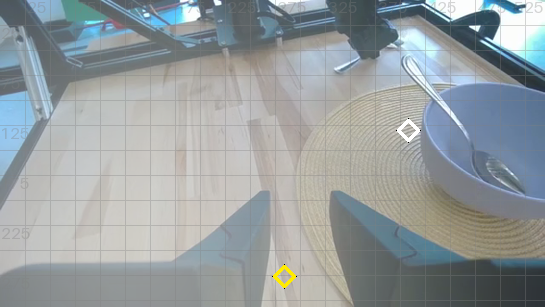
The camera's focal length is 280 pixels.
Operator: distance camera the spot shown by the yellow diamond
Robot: Approx. 246 mm.
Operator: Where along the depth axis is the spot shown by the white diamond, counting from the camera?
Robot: Approx. 350 mm.
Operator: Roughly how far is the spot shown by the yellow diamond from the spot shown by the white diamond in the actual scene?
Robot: Approx. 236 mm.
